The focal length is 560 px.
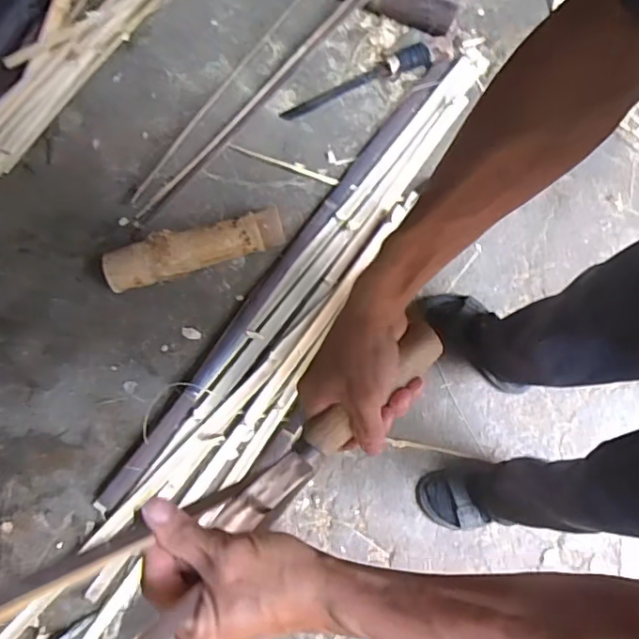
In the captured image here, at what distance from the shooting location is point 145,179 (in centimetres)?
116.1

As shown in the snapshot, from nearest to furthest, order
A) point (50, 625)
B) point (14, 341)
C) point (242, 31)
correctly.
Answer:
point (50, 625) < point (14, 341) < point (242, 31)

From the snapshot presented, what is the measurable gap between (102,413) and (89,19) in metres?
0.80

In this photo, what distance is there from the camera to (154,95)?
3.934 ft

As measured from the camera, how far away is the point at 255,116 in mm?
1190

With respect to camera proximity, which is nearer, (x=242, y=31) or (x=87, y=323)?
(x=87, y=323)

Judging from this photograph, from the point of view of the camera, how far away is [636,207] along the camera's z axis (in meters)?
1.13

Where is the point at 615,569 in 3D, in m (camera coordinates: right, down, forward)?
(0.503, 0.425, 0.911)

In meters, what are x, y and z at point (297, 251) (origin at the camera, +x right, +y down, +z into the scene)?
(-0.043, -0.135, 1.112)

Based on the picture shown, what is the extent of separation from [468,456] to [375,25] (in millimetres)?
974

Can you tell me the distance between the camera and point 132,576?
955 millimetres

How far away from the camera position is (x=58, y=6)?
1216mm

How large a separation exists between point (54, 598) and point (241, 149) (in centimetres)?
89.8

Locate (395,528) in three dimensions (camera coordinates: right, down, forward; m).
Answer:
(0.136, 0.377, 0.983)

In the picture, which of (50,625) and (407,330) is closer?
(407,330)

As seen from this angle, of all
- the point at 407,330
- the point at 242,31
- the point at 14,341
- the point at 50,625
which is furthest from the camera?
the point at 242,31

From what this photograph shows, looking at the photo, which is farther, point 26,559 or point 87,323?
point 87,323

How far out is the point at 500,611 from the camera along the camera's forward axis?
0.26 metres

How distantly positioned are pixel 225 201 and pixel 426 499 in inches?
27.64

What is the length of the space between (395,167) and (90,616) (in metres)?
1.01

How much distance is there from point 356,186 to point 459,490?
24.83 inches

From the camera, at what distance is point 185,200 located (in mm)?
1148

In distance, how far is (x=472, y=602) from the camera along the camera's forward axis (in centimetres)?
26.8
